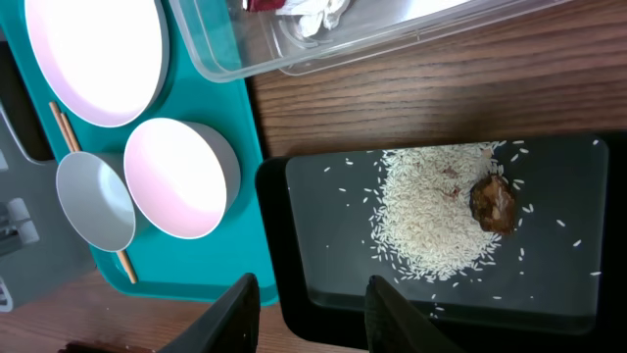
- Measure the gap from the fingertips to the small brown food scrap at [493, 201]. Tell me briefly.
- 19.1 centimetres away.
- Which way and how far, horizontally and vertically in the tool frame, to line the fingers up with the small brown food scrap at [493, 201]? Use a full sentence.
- Move the gripper 13.2 centimetres to the right and 4.2 centimetres down.
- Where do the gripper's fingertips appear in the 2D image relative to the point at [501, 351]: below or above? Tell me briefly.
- The gripper's fingertips appear above the point at [501, 351] in the 2D image.
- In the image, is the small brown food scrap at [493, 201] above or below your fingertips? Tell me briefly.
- The small brown food scrap at [493, 201] appears above the fingertips in the image.
